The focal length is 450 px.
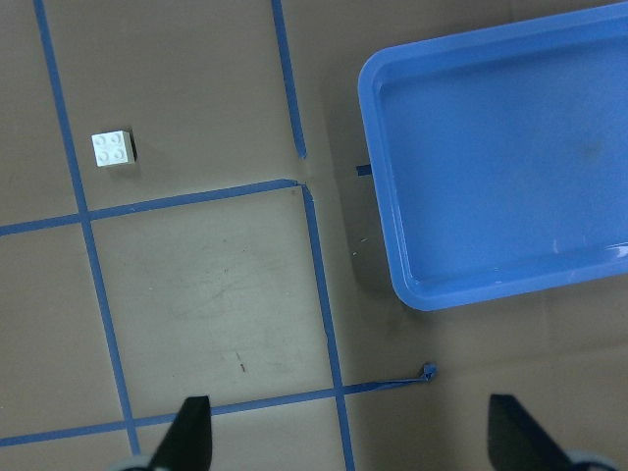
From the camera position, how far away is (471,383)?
0.512 m

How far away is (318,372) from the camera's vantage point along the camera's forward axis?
1.673ft

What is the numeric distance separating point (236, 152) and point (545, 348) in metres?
0.404

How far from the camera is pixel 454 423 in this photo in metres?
0.517

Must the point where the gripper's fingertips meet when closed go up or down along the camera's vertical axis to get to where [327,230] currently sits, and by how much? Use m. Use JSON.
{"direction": "up", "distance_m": 0.064}

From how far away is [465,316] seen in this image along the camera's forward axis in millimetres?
503

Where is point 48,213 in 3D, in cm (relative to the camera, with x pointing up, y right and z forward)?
(2.3, -29.1, 48.9)

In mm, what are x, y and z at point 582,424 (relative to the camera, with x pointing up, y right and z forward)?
(-218, 303, 518)

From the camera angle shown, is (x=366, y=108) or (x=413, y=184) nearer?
(x=366, y=108)

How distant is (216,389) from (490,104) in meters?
0.430

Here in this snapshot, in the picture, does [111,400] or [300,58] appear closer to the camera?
[300,58]

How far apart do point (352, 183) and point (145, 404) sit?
341mm

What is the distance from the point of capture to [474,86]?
473mm

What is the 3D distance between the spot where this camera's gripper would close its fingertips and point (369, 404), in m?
0.382

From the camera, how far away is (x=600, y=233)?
491mm

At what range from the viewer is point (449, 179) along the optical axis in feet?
1.590

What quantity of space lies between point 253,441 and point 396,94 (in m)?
0.416

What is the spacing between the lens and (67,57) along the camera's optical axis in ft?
1.547

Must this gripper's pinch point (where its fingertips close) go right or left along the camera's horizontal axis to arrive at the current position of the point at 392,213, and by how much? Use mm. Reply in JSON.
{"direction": "right", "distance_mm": 64}

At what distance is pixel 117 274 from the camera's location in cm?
49.7

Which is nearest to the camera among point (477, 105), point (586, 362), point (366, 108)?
point (366, 108)

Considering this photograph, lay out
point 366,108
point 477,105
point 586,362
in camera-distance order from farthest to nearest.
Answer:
1. point 586,362
2. point 477,105
3. point 366,108

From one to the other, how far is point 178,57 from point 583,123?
0.430 meters

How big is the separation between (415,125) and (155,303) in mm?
342

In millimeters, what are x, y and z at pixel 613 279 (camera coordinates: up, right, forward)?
(-49, 326, 498)

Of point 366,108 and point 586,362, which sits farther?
point 586,362

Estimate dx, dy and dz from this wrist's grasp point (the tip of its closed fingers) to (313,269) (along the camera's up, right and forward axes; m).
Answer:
(0.021, -0.017, 0.336)
